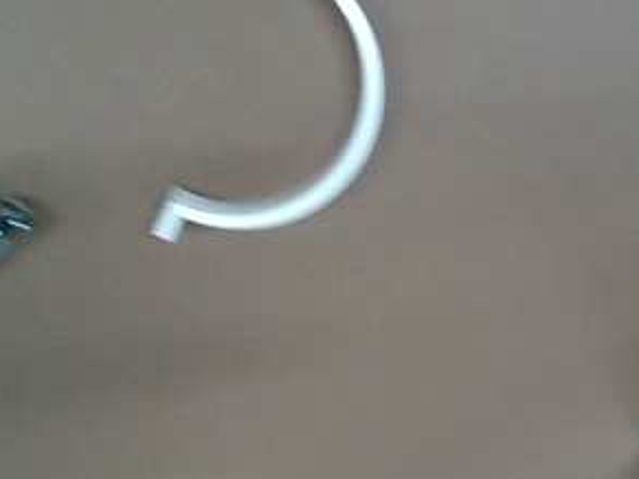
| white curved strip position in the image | <374, 93> |
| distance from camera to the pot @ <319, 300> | not visible |
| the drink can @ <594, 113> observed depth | not in this picture |
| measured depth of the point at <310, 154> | 50.7 cm |
